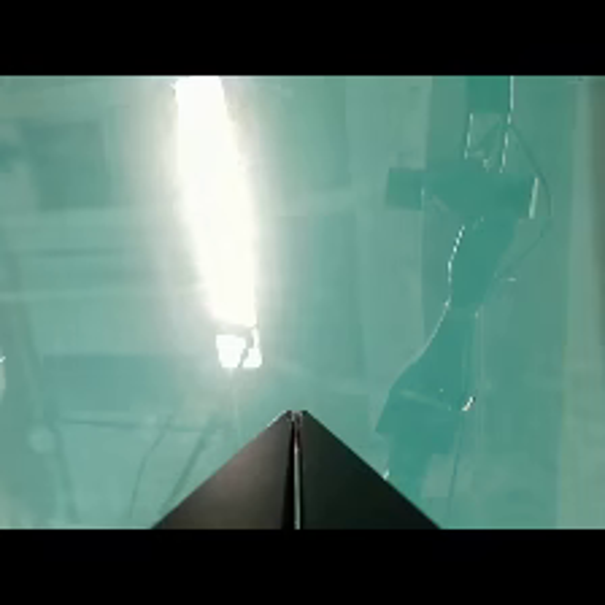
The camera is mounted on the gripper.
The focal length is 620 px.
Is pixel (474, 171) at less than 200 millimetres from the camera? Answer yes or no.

No.

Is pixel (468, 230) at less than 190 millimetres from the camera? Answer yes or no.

No.

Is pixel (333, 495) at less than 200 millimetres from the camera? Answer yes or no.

Yes.

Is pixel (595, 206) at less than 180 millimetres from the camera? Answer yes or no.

No.

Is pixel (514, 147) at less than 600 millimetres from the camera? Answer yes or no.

Yes.

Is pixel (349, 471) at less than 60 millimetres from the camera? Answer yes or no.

No.

